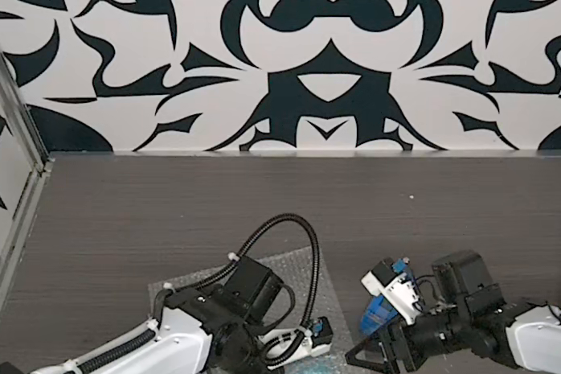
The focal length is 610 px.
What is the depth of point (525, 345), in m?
0.650
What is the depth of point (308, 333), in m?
0.754
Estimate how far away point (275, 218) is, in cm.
74.5
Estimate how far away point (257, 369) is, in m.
0.761
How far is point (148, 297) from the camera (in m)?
1.017
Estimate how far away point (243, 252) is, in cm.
73.2
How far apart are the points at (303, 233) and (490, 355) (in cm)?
26.6
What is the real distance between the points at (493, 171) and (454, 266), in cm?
55.7
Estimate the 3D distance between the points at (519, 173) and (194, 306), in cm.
84.4
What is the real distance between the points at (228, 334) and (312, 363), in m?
0.257
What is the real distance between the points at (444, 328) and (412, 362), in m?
0.061
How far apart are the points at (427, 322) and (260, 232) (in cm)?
25.5
